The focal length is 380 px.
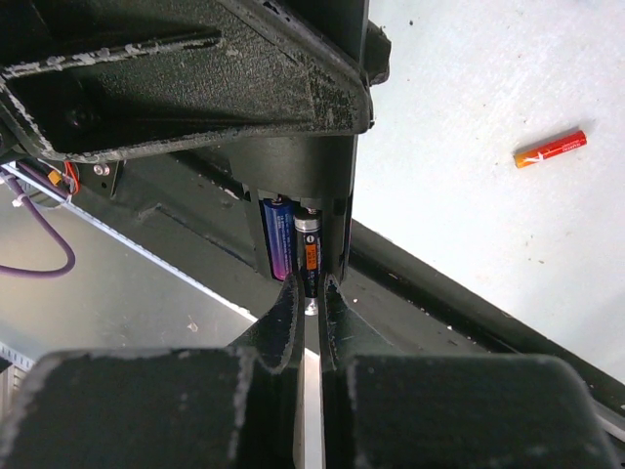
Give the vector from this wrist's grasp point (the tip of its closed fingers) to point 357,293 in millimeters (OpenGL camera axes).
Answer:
(40, -37, -215)

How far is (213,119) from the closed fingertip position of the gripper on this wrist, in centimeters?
7.6

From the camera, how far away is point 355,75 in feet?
0.27

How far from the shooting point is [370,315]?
0.37 m

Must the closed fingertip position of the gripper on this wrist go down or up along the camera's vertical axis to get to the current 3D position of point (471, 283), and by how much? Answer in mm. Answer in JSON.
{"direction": "down", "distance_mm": 24}

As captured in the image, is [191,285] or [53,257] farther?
[53,257]

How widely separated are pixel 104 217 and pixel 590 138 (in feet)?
1.45

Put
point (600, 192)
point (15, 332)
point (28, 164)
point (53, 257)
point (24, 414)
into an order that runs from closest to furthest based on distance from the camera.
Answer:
point (24, 414) → point (600, 192) → point (28, 164) → point (53, 257) → point (15, 332)

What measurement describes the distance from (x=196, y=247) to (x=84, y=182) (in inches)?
5.22

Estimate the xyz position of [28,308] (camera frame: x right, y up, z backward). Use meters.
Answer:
(-0.409, -0.101, -0.536)

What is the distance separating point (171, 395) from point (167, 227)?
0.38 metres

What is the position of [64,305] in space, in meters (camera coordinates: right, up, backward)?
(-0.339, -0.092, -0.509)

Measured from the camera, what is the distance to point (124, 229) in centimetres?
40.6

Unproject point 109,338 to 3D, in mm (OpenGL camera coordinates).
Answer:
(-282, -138, -515)

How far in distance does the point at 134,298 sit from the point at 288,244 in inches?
15.34

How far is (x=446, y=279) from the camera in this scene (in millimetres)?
340

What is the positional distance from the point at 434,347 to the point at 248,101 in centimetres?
34.2

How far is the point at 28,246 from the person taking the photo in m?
0.47

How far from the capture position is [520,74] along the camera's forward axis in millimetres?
247

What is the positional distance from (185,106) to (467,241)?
27.2 centimetres

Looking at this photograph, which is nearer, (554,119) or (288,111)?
(288,111)

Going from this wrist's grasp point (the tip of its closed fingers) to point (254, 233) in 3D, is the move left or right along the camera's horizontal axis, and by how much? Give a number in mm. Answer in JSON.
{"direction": "left", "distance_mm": 22}

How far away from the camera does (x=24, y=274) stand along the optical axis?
1.051 ft

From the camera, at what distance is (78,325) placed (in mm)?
523

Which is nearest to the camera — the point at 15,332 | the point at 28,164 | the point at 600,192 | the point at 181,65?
the point at 181,65

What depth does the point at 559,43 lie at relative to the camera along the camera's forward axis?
234mm

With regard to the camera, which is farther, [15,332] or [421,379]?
[15,332]
